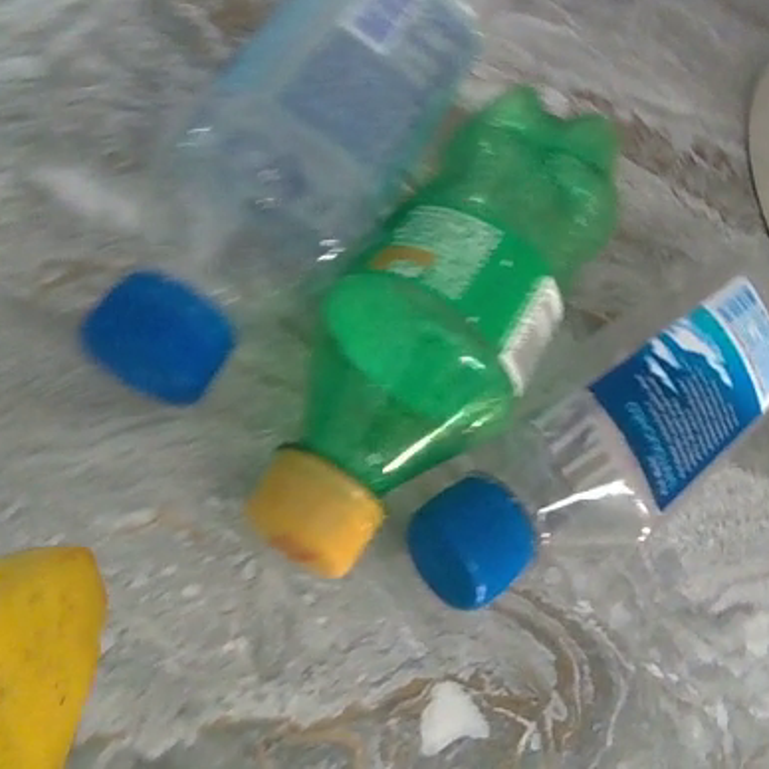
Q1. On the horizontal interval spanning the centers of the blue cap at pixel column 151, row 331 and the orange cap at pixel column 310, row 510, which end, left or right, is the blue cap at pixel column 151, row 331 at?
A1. left

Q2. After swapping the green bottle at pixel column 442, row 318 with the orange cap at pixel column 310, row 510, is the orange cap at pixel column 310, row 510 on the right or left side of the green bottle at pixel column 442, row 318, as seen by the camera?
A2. right

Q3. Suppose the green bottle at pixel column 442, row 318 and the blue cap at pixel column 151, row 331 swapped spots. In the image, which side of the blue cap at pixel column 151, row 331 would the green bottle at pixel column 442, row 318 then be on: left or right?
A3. left

